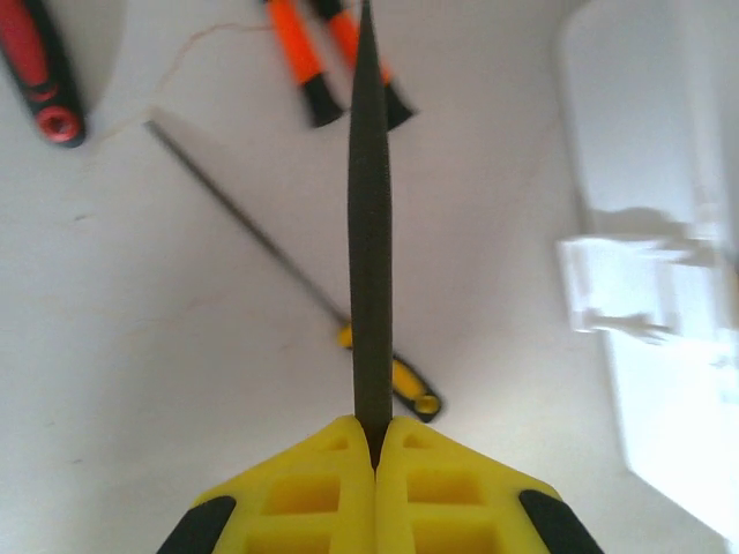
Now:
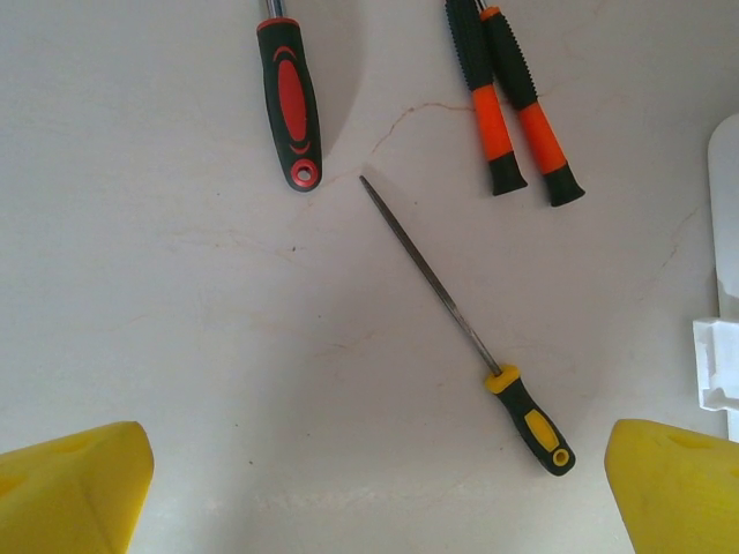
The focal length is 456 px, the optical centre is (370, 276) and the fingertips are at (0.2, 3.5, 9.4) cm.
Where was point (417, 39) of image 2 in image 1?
out of view
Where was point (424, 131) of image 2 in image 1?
[219, 59]
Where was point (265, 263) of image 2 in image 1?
[45, 239]
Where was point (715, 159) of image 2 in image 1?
[567, 59]
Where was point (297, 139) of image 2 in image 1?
[34, 82]
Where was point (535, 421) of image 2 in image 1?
[391, 371]
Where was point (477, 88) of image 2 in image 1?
[270, 0]
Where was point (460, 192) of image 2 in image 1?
[276, 127]
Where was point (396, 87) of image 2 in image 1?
[174, 8]
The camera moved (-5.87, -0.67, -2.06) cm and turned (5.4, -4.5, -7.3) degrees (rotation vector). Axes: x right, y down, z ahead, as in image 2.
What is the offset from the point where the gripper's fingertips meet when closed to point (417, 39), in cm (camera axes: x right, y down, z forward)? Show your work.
Match in image 1: out of view, so can't triangulate
Depth by eye: about 20.2 cm
Right of the camera = (x - centre x) * depth / focal length = (417 - 370) * 20.2 / 456 = 2.1 cm
Down from the camera = (y - centre y) * depth / focal length = (39 - 276) * 20.2 / 456 = -10.5 cm
Offset = (right, down, depth) - fingertips = (2.1, -10.5, 20.2) - (0.2, 3.5, 9.4) = (1.9, -14.0, 10.8) cm
Between the fingers? no
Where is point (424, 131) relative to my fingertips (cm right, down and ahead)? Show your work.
Match in image 1: (219, 59)
Lens distortion: small
Corrected for the turn = (219, 59) rotated by (-5.4, 4.5, 7.3) degrees = (287, 99)
Parallax in x = 287 - 424 = -137 px
Pixels from centre = 287 - 370 = -83 px
Depth = (focal length * move right - pixels from centre * move ahead) / parallax = (456 * (-5.87) - (-83) * (-2.06)) / (-137) = (-2676.72 - 170.98) / (-137) = -2847.7 / (-137) = 20.8 cm
Right of the camera = (x - centre x) * depth / focal length = (424 - 370) * 20.8 / 456 = 2.5 cm
Down from the camera = (y - centre y) * depth / focal length = (131 - 276) * 20.8 / 456 = -6.6 cm
Offset = (right, down, depth) - fingertips = (2.5, -6.6, 20.8) - (0.2, 3.5, 9.4) = (2.3, -10.1, 11.4) cm
Between the fingers? no
